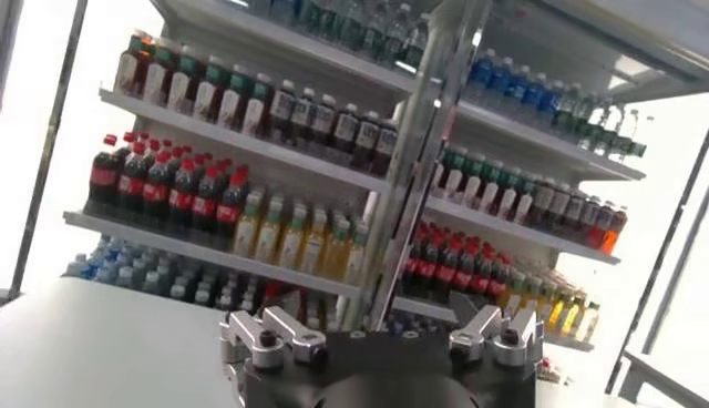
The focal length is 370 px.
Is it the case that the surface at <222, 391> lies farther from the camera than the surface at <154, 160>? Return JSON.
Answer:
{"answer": false}
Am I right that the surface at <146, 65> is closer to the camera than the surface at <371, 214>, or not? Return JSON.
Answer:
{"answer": true}
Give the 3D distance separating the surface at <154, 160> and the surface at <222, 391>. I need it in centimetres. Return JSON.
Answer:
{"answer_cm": 88.0}
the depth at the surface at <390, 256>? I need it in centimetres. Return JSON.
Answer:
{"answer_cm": 110.6}
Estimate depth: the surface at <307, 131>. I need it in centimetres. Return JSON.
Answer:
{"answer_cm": 116.7}
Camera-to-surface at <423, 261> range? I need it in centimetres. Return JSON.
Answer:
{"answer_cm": 125.4}
